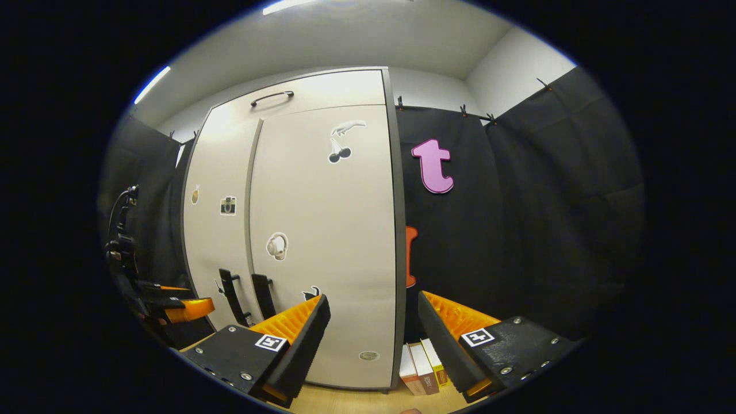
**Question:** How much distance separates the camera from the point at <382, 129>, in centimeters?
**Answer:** Approx. 29.1 centimeters

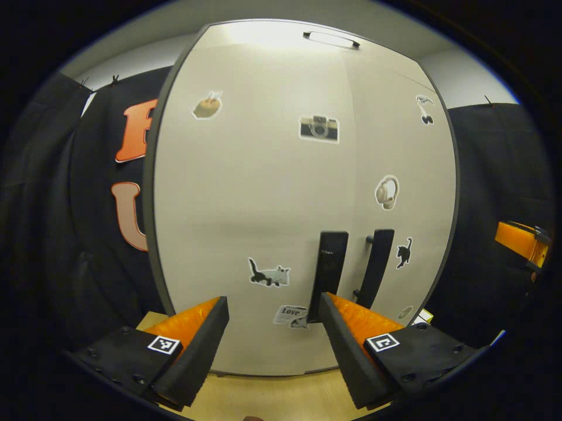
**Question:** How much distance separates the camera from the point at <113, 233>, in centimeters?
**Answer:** Approx. 50.9 centimeters

